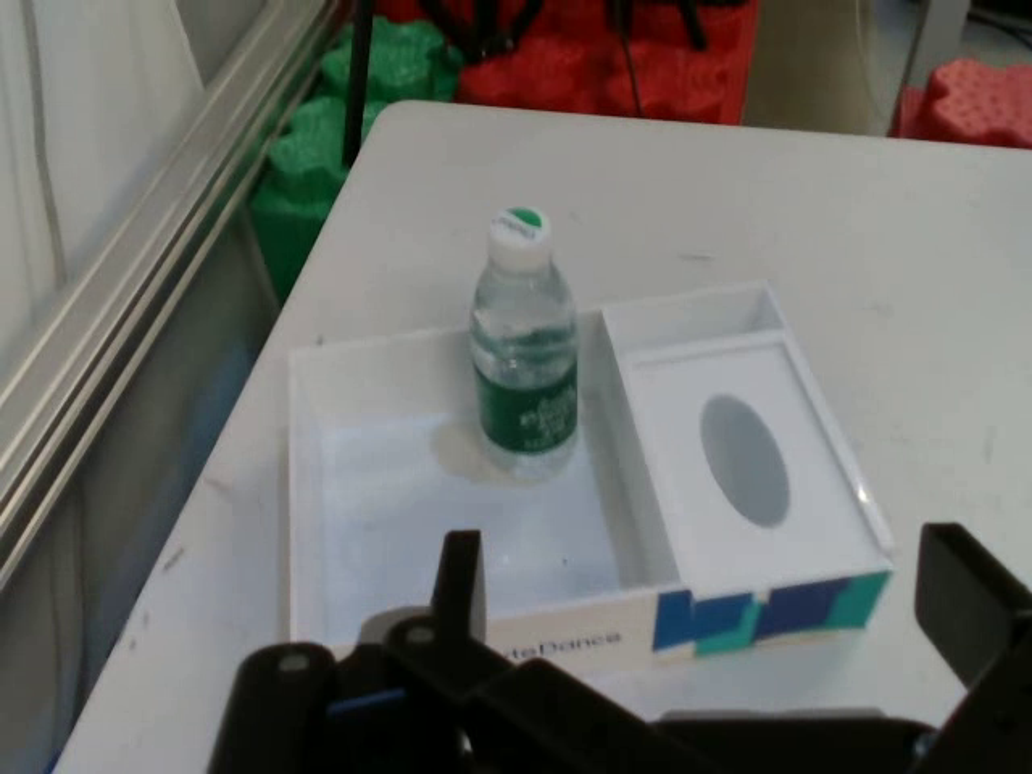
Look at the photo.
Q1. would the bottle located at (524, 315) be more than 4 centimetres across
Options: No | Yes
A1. Yes

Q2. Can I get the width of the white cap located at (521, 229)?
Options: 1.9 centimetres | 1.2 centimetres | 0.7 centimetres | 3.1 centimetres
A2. 3.1 centimetres

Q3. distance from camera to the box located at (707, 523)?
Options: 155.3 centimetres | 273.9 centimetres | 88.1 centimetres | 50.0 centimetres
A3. 50.0 centimetres

